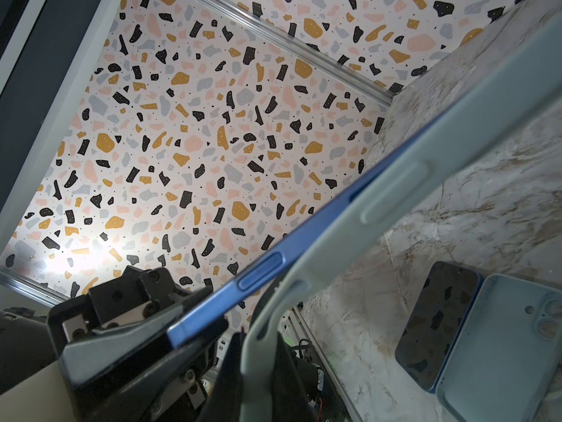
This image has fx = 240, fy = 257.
Query: The surface at column 155, row 230 — depth in cm? No need to be exact. Use a full sentence.
Result: The surface at column 155, row 230 is at a depth of 75 cm.
Query: Where along the depth axis is the surface at column 365, row 133, counting from the camera in cm? No need to be exact. Use a full sentence.
Result: The camera sees the surface at column 365, row 133 at a depth of 85 cm.
Query: Depth reading at the surface at column 169, row 132 in cm? No need to be exact. Use a full sentence.
Result: The estimated depth of the surface at column 169, row 132 from the camera is 76 cm.
Query: the surface at column 147, row 295 vs the surface at column 113, row 168, which is further away
Use a full sentence.
Result: Comparing the surface at column 147, row 295 with the surface at column 113, row 168, the object at greater depth is the surface at column 113, row 168.
Query: Give me the range from the camera to the surface at column 280, row 109. Answer in cm. No need to be exact. Use a full sentence.
Result: The depth of the surface at column 280, row 109 is 81 cm.
Query: The surface at column 422, row 97 — depth in cm? No need to be exact. Use a full sentence.
Result: The surface at column 422, row 97 is at a depth of 63 cm.
Query: what is distance between the surface at column 280, row 109 and the surface at column 147, row 295
Answer in cm. No need to be exact. Use a full sentence.
Result: A straight line from the surface at column 280, row 109 to the surface at column 147, row 295 would be 77 cm long.
